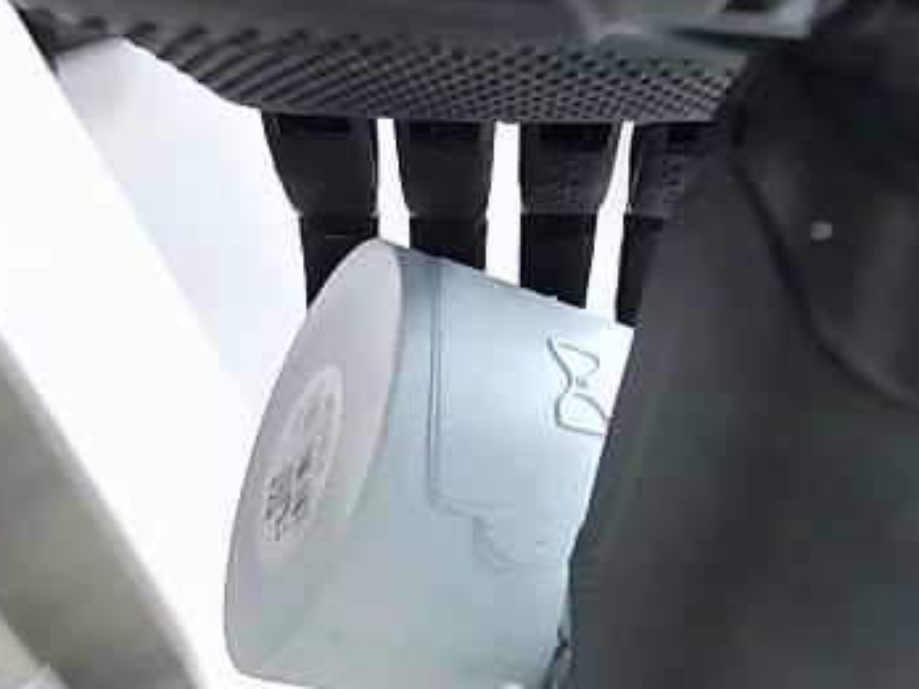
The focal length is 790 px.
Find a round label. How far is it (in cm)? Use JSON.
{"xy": [299, 465], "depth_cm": 12.2}
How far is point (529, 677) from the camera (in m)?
0.108
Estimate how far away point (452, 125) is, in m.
0.119
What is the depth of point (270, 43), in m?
0.071
